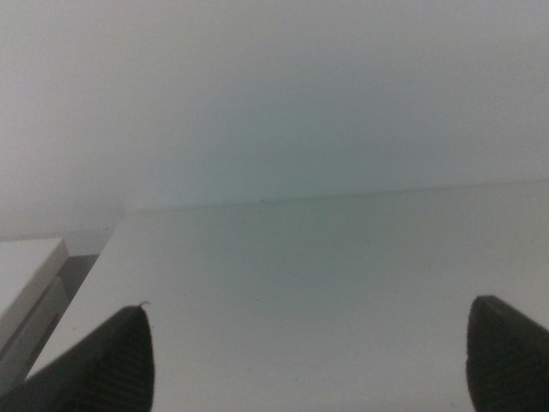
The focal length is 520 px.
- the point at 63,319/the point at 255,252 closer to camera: point at 63,319
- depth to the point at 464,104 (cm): 59
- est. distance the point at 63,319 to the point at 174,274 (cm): 11
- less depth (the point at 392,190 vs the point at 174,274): point at 174,274
